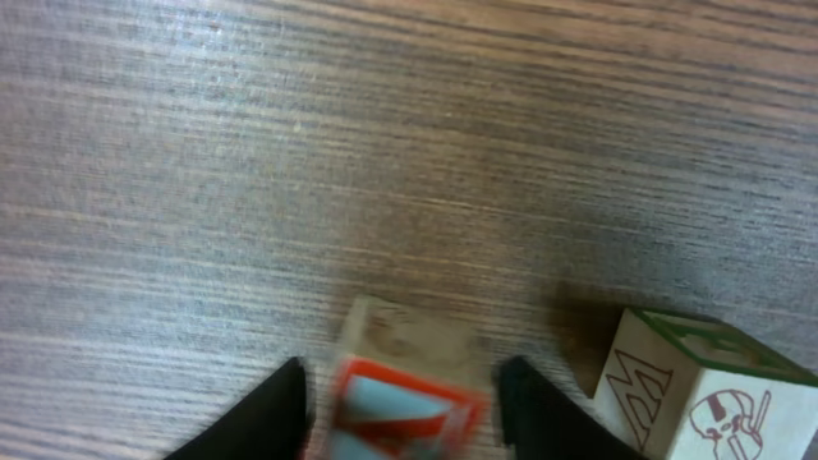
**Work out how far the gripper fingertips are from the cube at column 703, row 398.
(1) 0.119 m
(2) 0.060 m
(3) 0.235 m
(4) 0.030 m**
2

